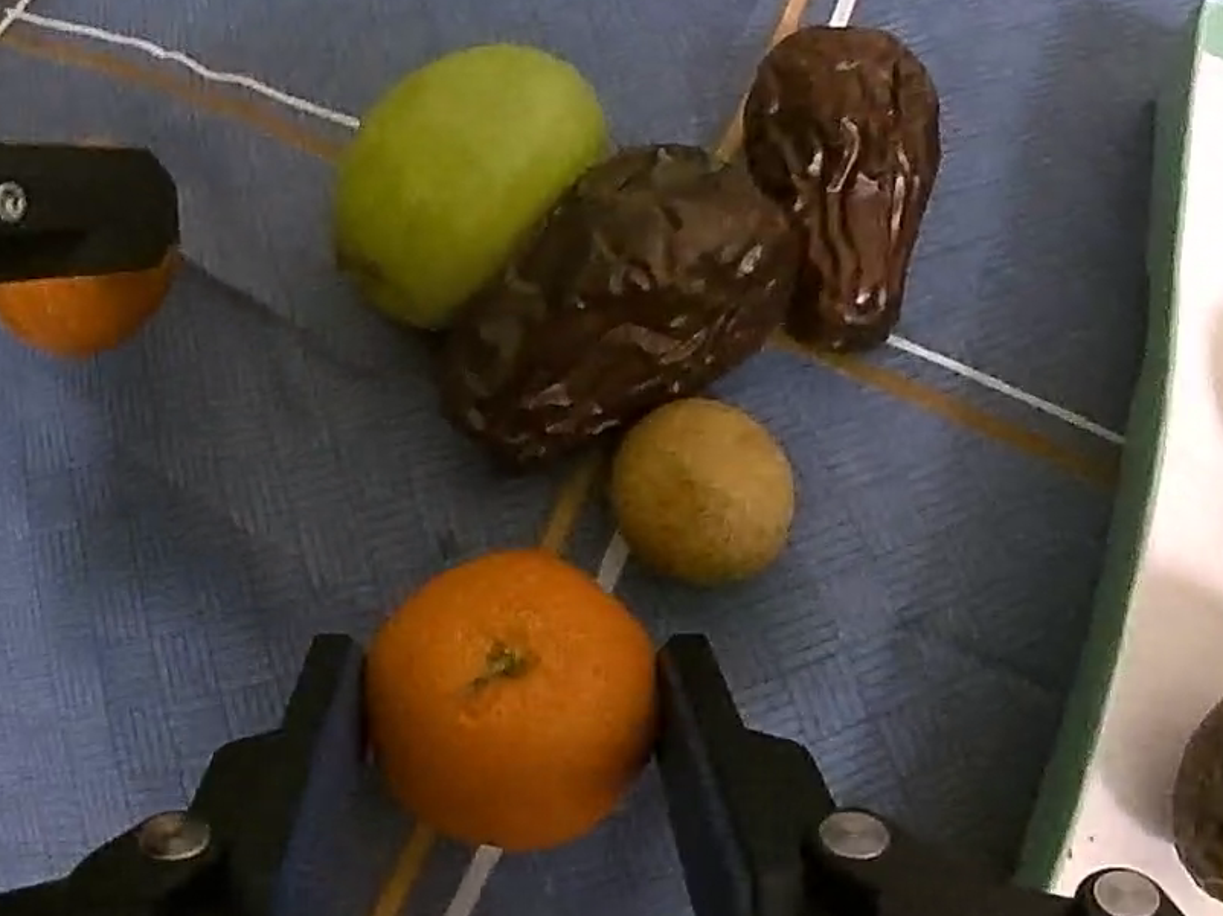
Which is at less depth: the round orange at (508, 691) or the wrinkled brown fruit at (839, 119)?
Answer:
the round orange
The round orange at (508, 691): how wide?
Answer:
3.6 cm
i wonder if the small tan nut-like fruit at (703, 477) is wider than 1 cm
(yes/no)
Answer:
yes
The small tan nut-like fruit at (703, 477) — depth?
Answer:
12.1 cm
